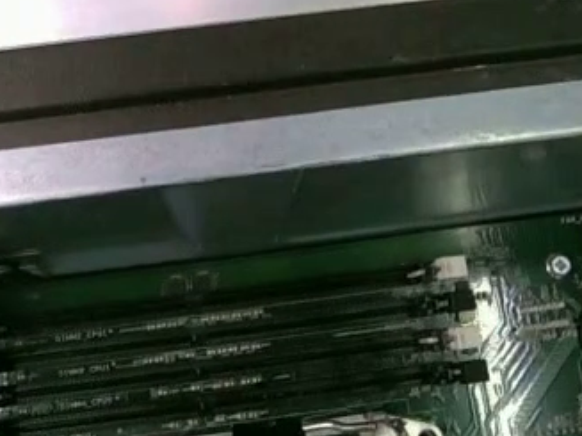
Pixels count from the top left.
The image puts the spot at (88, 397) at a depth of 216 millimeters.
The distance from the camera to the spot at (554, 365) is 232 millimeters.
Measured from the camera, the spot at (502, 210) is 219 millimeters away.
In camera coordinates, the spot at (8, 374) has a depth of 212 millimeters.
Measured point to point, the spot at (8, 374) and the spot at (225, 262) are 75 millimeters apart.
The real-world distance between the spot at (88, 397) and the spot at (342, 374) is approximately 79 millimeters.
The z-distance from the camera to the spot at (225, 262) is 225 millimeters.
